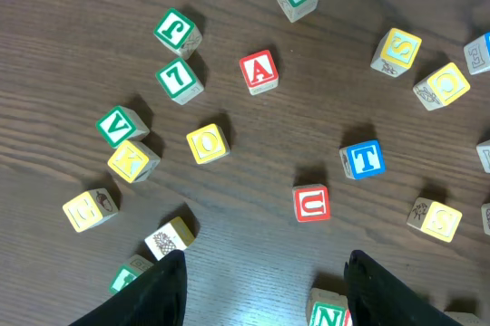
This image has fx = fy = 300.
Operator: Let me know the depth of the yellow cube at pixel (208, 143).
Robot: Somewhere near 27.3 centimetres.
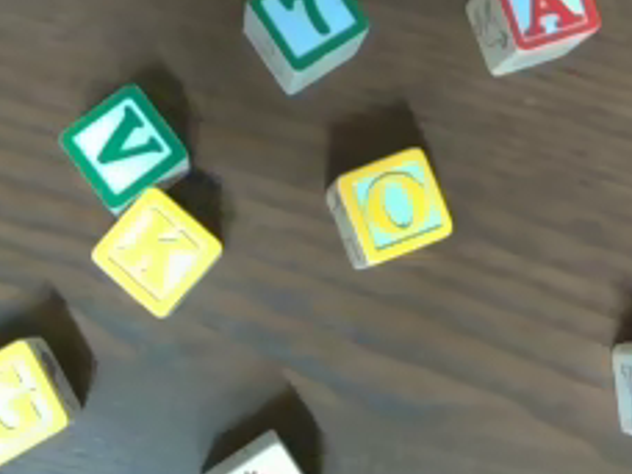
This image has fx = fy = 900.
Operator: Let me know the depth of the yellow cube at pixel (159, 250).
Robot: Somewhere near 28.0 centimetres.
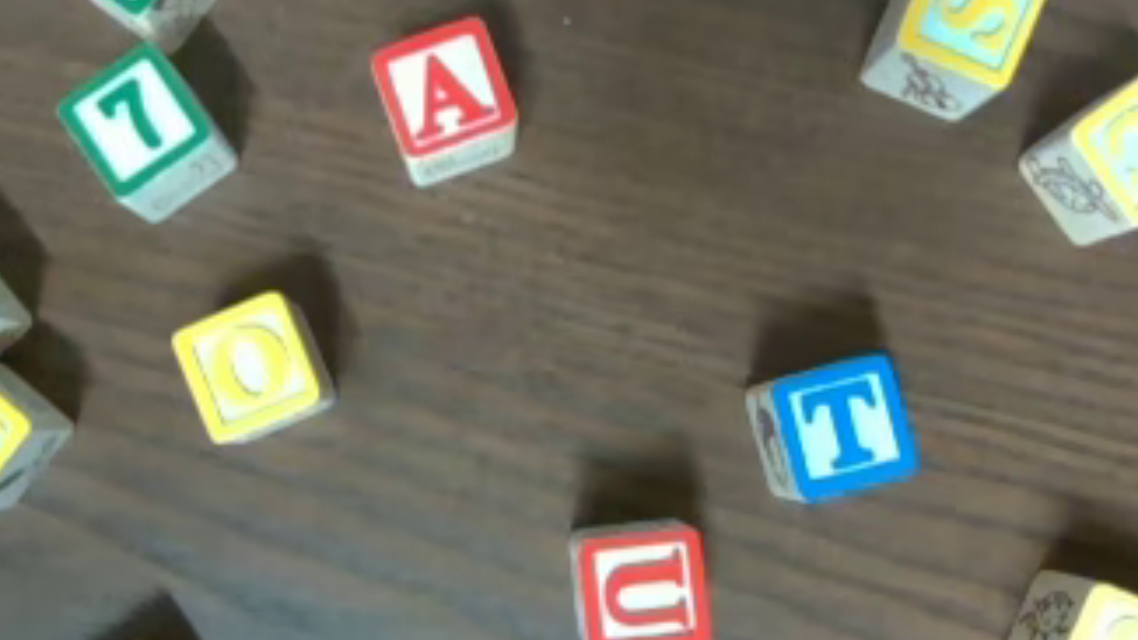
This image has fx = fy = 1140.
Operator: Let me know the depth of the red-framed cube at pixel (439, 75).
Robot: Somewhere near 27.9 centimetres.
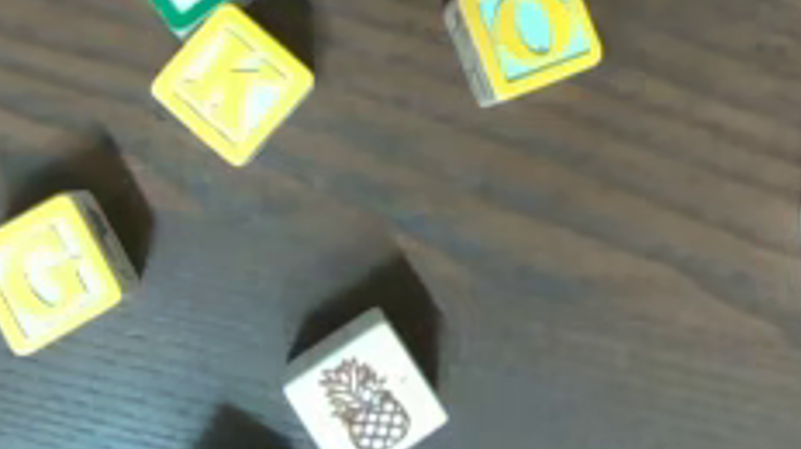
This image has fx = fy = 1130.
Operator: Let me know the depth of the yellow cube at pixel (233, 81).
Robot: Somewhere near 27.9 centimetres.
